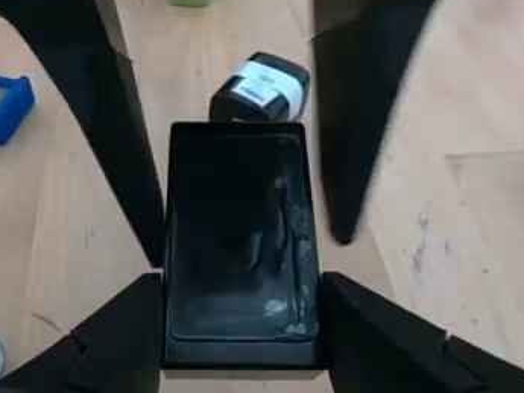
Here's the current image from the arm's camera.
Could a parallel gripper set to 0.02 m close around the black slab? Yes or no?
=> no
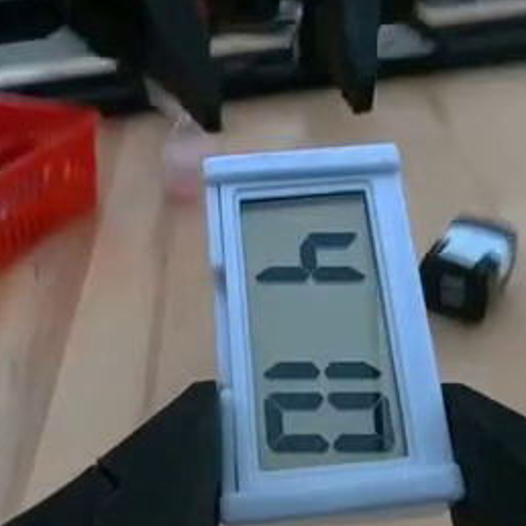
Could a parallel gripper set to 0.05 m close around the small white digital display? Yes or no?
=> yes
